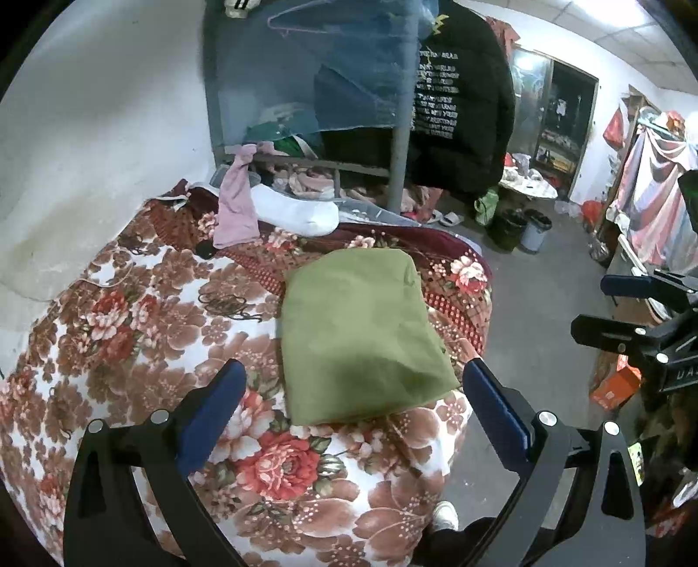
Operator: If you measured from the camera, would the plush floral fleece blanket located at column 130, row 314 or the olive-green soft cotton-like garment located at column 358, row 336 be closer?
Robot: The nearer one is the olive-green soft cotton-like garment.
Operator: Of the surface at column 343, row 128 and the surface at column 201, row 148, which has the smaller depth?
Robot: The surface at column 343, row 128 is closer.
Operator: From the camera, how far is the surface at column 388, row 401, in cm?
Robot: Looks like 44.5 centimetres.
